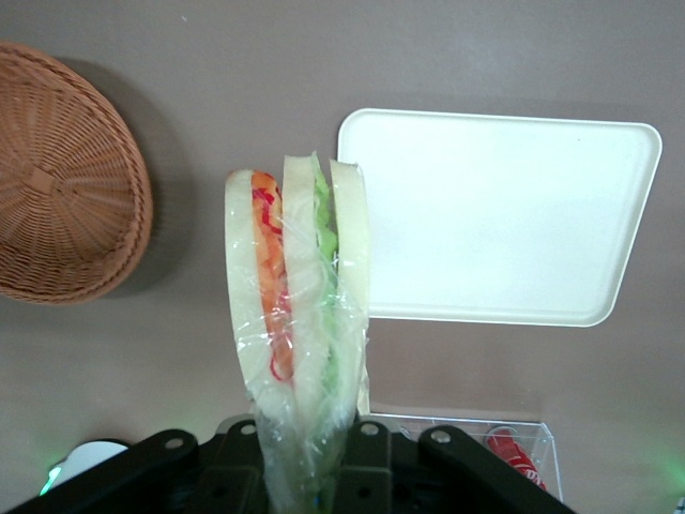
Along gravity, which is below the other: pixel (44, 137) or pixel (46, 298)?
pixel (44, 137)
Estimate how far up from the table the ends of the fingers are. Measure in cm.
37.3
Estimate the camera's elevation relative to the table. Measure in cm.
50.7
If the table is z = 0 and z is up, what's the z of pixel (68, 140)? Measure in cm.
1.6
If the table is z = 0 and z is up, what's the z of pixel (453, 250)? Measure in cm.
0.0
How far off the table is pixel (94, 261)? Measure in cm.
1.7
